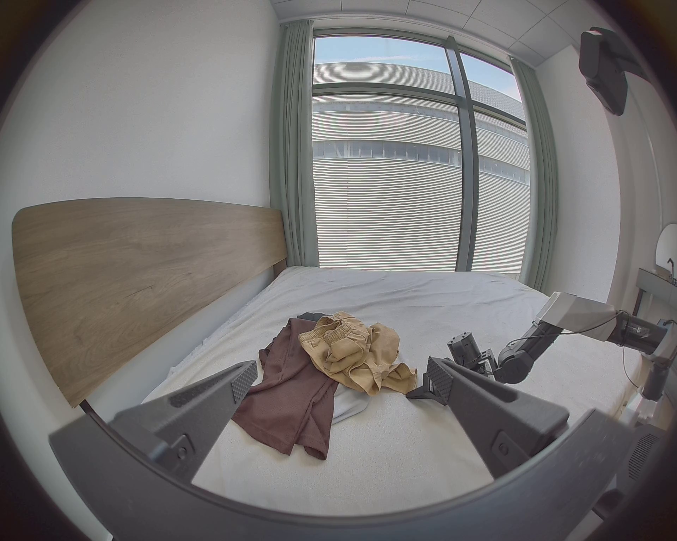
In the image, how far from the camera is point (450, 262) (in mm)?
1585

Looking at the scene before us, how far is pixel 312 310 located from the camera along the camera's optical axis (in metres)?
0.782

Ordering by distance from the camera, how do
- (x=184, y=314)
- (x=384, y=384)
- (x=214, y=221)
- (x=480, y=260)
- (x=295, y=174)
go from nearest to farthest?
(x=384, y=384)
(x=184, y=314)
(x=214, y=221)
(x=295, y=174)
(x=480, y=260)

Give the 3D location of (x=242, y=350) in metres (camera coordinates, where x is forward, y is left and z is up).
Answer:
(0.508, 0.302, -0.251)

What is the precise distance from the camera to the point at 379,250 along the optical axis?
1573 millimetres

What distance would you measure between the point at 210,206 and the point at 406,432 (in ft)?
3.131

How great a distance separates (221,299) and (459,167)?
81.30 inches

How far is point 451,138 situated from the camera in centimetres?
129.3

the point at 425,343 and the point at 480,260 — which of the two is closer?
the point at 425,343

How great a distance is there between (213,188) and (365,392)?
97.3 cm

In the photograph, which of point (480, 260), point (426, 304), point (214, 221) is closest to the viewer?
point (214, 221)

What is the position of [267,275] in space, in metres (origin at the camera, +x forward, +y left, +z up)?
(1.249, 0.504, -0.029)

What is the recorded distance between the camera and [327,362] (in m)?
0.412

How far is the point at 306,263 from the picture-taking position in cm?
151.1

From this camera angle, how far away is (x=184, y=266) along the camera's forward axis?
0.496 m

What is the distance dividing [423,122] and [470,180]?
0.673 m

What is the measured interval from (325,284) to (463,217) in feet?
4.576

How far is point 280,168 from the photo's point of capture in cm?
127.8

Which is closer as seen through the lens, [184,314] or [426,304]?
[184,314]

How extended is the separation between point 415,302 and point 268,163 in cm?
142.5

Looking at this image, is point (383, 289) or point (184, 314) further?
point (383, 289)

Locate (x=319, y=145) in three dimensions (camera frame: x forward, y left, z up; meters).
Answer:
(1.371, 0.164, 1.069)

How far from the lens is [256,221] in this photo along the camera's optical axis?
1.012 m
